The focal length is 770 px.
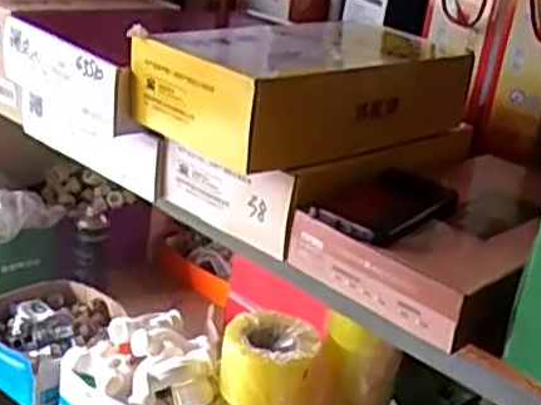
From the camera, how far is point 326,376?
3.514 ft

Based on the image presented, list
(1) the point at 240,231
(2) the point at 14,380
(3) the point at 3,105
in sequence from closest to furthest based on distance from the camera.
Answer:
(1) the point at 240,231 → (3) the point at 3,105 → (2) the point at 14,380

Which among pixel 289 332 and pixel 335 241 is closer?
pixel 335 241

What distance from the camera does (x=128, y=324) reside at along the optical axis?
1180 mm

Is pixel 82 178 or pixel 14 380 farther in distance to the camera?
pixel 82 178

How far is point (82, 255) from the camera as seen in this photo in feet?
4.737

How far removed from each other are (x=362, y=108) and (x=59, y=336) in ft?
2.460

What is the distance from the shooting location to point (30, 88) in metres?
0.891

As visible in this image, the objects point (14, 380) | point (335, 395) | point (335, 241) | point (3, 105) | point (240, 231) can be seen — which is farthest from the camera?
point (14, 380)

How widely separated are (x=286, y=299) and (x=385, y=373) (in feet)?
1.092

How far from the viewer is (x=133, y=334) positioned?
3.804ft

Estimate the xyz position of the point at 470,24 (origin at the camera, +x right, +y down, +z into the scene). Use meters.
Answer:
(0.271, -0.242, 1.039)

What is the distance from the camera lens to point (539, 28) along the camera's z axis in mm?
976

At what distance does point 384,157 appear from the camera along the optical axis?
2.513ft

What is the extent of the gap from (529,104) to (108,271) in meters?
0.943

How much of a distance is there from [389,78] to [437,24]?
392 mm

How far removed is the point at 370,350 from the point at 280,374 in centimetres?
13.5

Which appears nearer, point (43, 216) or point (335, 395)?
point (335, 395)

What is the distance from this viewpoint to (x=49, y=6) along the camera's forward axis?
0.940 metres

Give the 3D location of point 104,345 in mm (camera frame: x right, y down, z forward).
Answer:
(-249, 216, 1174)

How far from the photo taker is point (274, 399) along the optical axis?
1056mm

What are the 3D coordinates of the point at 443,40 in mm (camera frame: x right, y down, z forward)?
(245, -229, 1084)

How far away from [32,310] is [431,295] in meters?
0.867
